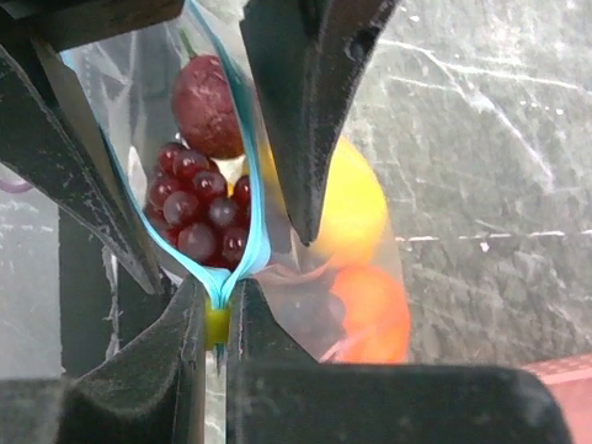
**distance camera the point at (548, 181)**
0.458m

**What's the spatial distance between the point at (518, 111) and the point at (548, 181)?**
0.063m

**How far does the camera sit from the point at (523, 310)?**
0.452m

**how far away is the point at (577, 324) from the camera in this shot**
0.448m

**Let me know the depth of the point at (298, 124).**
0.139m

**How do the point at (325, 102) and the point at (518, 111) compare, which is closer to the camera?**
The point at (325, 102)

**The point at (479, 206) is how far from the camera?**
0.460m

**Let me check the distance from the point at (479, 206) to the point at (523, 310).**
0.092m

